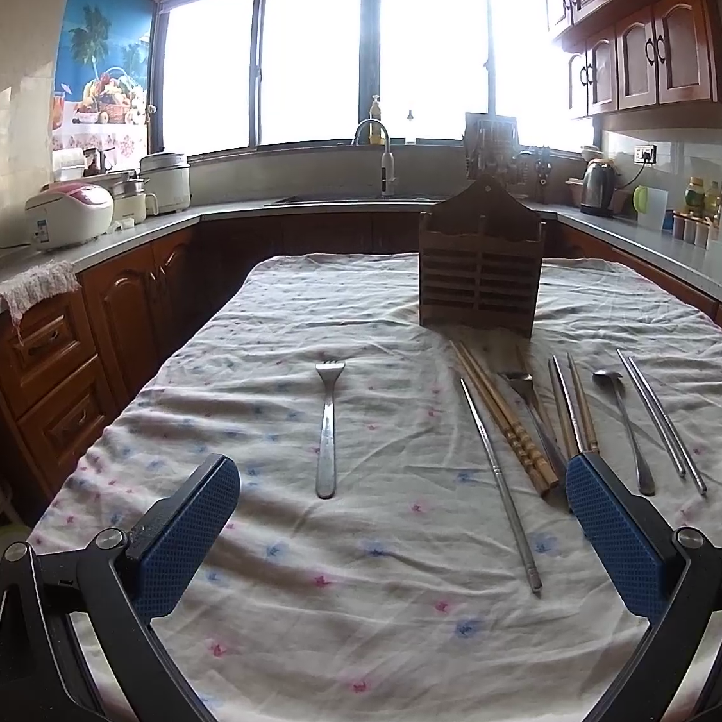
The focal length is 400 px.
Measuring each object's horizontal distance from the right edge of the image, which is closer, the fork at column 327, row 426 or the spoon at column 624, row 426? the spoon
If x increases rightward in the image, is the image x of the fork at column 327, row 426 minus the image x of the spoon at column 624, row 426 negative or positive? negative
